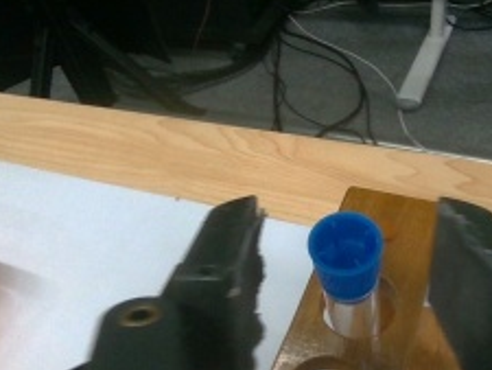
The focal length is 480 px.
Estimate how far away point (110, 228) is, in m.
0.29
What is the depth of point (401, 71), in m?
1.49
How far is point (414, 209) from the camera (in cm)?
16.2
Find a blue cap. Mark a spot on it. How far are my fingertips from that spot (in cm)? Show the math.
Where the fingertips would meet: pixel (336, 239), depth ~ 11.2 cm
Blue cap: pixel (346, 237), depth ~ 10.9 cm
Forward = object depth - fingertip depth = 10.9 - 11.2 = -0.3 cm
Right of the fingertips ~ 0.2 cm
Down from the fingertips ~ -0.1 cm
Distance = sqrt(forward**2 + right**2 + down**2) = sqrt((-0.3)**2 + 0.2**2 + (-0.1)**2) = 0.4 cm
